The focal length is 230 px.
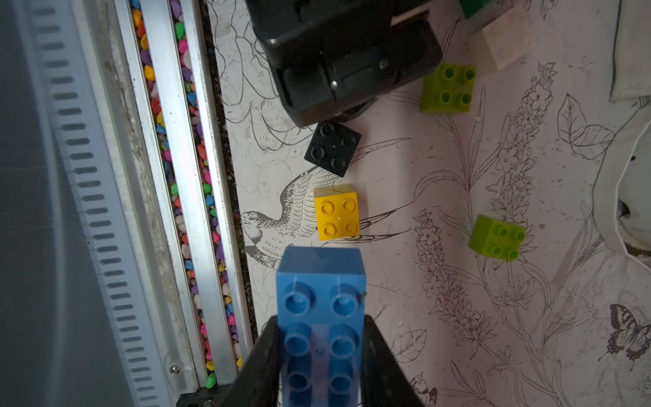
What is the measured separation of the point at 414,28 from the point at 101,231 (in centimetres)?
27.1

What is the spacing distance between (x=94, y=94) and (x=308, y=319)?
0.23 meters

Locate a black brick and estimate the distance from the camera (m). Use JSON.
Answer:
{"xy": [332, 148], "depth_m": 0.164}

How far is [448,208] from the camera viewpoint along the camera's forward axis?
21.5cm

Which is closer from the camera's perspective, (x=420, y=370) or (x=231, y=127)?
(x=231, y=127)

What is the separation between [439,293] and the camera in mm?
233

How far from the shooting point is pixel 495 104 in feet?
0.65

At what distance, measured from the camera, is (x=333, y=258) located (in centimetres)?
8.7

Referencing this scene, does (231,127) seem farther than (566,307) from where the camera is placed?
No

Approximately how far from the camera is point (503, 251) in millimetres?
204

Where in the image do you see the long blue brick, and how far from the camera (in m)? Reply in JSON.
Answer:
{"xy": [319, 268], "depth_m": 0.081}

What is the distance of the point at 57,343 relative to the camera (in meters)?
0.22

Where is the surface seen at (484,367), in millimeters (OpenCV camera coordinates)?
(182, 173, 253)

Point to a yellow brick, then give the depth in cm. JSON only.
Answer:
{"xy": [336, 211], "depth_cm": 17.1}

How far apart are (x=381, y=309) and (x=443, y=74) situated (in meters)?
0.20

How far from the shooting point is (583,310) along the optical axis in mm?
243

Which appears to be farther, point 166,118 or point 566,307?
point 566,307

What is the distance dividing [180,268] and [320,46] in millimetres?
217

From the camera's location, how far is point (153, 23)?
0.576 feet

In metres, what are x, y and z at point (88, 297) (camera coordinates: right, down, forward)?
(-0.216, 0.086, 0.214)
